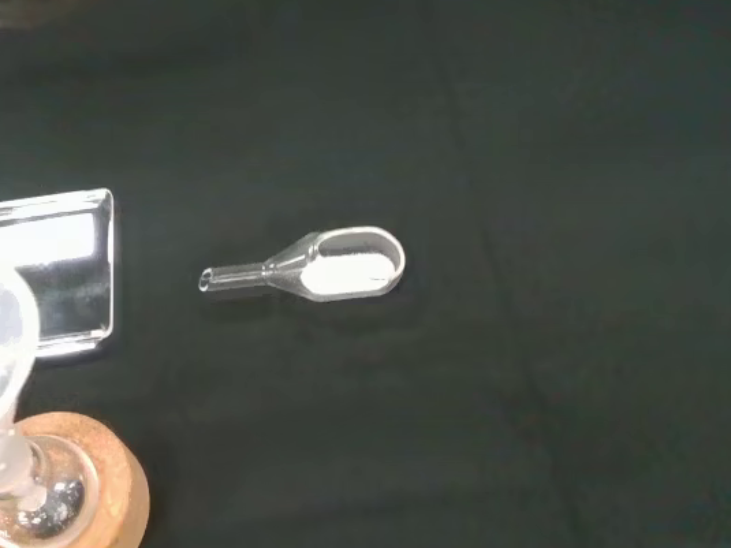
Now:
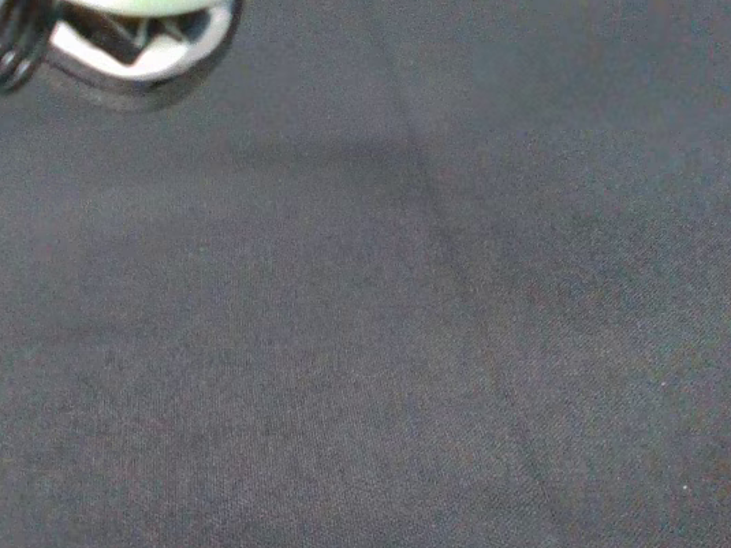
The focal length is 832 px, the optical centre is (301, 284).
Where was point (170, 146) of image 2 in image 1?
[322, 163]
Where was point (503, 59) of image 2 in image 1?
[533, 95]
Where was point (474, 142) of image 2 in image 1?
[513, 167]
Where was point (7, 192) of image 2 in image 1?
[227, 196]
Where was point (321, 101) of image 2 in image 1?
[415, 127]
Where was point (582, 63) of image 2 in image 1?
[584, 101]
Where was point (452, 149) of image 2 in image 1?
[500, 172]
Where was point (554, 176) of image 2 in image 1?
[560, 196]
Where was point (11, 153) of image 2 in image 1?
[221, 165]
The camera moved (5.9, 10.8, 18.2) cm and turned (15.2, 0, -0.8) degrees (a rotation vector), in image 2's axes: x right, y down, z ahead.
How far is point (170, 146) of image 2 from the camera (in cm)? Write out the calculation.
In image 1: (322, 163)
Lens distortion: small
Corrected for the turn = (322, 163) rotated by (-15.2, 0, 0.8) degrees = (322, 385)
Parallax in y = 385 - 146 = 239 px
Pixels from centre = 385 - 284 = 101 px
Depth = (focal length × move down - pixels from centre × move ahead) / parallax = (832 × 10.8 - 101 × 18.2) / 239 = (8985.6 - 1838.2) / 239 = 7147.4 / 239 = 29.9 cm
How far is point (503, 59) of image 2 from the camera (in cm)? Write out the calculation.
In image 1: (533, 95)
Lens distortion: small
Corrected for the turn = (533, 95) rotated by (-15.2, 0, 0.8) degrees = (529, 322)
Parallax in y = 322 - 59 = 263 px
Pixels from centre = 322 - 284 = 38 px
Depth = (focal length × move down - pixels from centre × move ahead) / parallax = (832 × 10.8 - 38 × 18.2) / 263 = (8985.6 - 691.6) / 263 = 8294 / 263 = 31.5 cm
